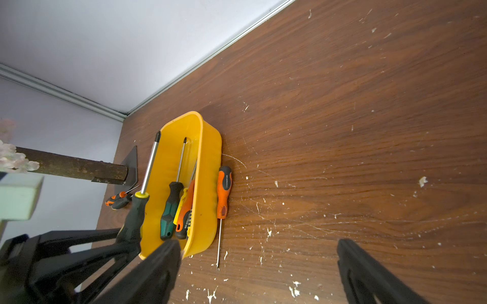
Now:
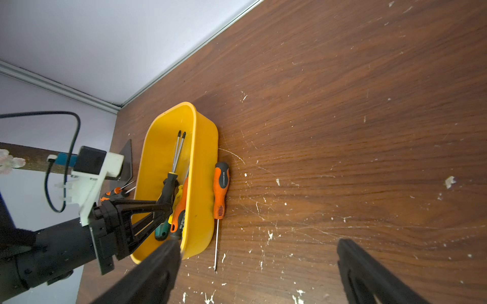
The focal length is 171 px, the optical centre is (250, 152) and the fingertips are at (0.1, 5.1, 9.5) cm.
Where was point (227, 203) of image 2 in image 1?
[229, 204]
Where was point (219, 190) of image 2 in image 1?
[223, 192]
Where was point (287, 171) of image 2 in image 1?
[285, 174]
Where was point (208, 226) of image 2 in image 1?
[212, 225]
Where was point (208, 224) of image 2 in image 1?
[211, 223]
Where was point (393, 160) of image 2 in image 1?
[376, 163]
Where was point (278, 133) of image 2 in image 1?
[277, 140]
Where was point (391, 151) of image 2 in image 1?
[374, 156]
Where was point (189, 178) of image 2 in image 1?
[195, 181]
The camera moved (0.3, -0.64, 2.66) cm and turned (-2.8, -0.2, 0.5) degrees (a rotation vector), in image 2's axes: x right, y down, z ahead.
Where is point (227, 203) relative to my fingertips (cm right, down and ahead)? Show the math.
Same point in image 1: (229, 204)
Lens distortion: small
Without the rotation = (229, 204) rotated by (2.8, 0.2, -0.5) degrees = (230, 195)
Parallax in y = 195 - 203 = -8 px, too small to triangulate
Depth ≈ 28.3 cm
Right of the camera ≈ -3.9 cm
Down from the camera ≈ 7.9 cm
Offset = (right, down, depth) - fingertips = (-3.9, 7.9, 28.3) - (0.1, 5.1, 9.5) = (-4.0, 2.8, 18.8) cm
If I closed now, would that point be between the fingertips? no
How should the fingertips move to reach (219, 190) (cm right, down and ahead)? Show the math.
Same point in image 1: (223, 192)
Lens distortion: small
Without the rotation = (223, 192) rotated by (2.8, 0.2, -0.5) degrees = (224, 183)
Parallax in y = 183 - 190 = -7 px, too small to triangulate
Depth ≈ 27.3 cm
Right of the camera ≈ -5.0 cm
Down from the camera ≈ 5.6 cm
Offset = (right, down, depth) - fingertips = (-5.0, 5.6, 27.3) - (0.1, 5.1, 9.5) = (-5.1, 0.5, 17.8) cm
If I closed now, would that point be between the fingertips? no
